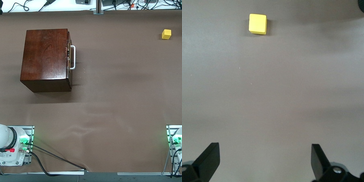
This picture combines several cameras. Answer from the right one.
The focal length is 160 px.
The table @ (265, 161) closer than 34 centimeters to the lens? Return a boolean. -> false
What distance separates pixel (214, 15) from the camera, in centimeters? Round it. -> about 51 centimeters
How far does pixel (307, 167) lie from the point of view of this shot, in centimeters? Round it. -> about 63 centimeters
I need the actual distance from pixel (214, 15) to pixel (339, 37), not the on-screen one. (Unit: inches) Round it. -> about 17 inches
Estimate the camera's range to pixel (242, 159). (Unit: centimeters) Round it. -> about 63 centimeters
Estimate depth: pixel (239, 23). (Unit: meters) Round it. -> about 0.52 meters
